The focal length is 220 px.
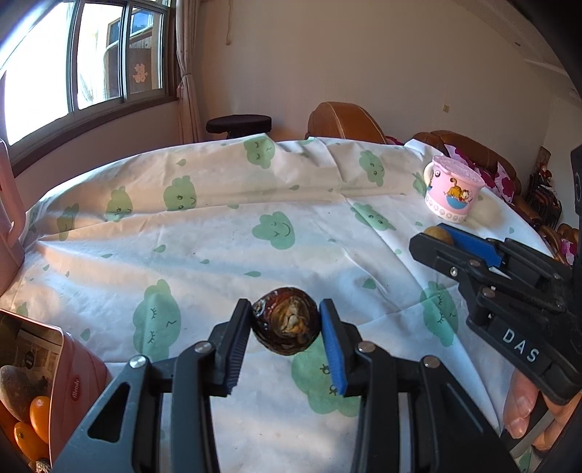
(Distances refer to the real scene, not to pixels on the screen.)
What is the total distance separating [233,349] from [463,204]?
0.36 m

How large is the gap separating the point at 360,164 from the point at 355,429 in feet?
1.09

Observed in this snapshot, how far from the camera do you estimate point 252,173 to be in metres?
0.28

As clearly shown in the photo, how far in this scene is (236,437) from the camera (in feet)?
0.30

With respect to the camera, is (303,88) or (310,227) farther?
(303,88)

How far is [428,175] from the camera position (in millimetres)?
332

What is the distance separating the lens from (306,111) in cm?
198.5

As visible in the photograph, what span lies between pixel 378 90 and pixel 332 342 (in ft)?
8.38

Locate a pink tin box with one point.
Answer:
(78,378)

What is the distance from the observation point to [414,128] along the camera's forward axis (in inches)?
76.86

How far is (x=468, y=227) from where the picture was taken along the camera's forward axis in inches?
10.93

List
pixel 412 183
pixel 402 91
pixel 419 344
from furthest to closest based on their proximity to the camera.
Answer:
1. pixel 402 91
2. pixel 412 183
3. pixel 419 344

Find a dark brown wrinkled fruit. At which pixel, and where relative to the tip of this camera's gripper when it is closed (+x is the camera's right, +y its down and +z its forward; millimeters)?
(286, 324), offset (1, 1, -29)

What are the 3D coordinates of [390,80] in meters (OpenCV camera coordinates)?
(1.106, -1.765, 1.640)

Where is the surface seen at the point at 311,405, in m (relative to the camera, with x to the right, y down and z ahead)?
(0.016, 0.094, 0.110)

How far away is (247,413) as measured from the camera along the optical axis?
0.340ft

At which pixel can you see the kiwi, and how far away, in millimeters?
(440,234), 121 millimeters

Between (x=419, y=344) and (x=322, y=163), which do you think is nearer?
(x=419, y=344)

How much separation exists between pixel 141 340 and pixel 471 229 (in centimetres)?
45.3

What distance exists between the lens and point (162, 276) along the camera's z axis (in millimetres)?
175
